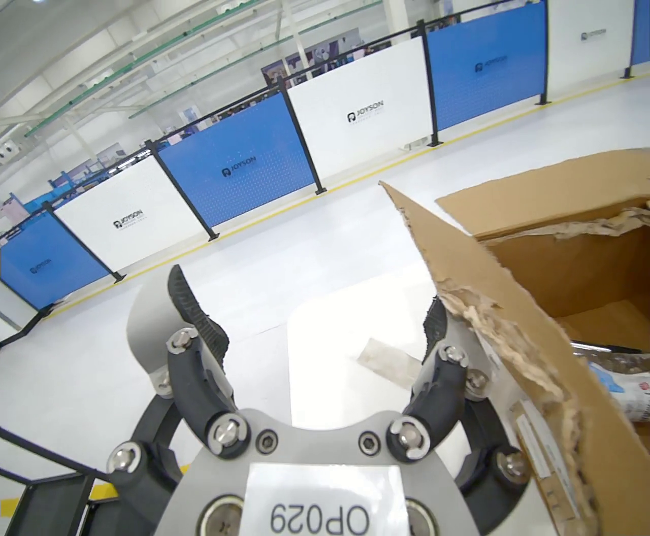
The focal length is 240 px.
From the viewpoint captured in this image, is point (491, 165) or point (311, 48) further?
point (311, 48)

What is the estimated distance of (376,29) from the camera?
8411 millimetres

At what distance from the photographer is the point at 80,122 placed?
22.309ft

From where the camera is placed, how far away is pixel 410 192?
2.062 m

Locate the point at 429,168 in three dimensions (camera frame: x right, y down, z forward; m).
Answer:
(1.095, -1.009, 2.295)

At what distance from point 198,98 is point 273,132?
799.5 centimetres

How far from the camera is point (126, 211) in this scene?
2.549 metres

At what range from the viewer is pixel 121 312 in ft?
7.240

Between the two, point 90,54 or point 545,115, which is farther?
point 90,54

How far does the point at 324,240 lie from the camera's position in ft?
6.282

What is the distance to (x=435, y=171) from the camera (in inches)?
86.81

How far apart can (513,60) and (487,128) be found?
0.695 m

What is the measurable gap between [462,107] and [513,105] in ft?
2.685

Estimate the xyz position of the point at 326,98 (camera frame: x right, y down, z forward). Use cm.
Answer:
(10.6, -169.8, 230.1)

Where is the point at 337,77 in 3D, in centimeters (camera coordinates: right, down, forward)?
(20.8, -184.6, 221.6)

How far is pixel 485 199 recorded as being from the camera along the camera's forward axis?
28.6cm

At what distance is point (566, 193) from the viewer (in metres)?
0.237

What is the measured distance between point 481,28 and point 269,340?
3403 mm

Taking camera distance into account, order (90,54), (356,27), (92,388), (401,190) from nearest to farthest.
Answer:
(92,388)
(401,190)
(90,54)
(356,27)

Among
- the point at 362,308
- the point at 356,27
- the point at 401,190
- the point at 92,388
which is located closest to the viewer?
the point at 362,308

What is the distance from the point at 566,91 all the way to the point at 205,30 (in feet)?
25.773

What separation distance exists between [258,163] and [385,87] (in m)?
1.468
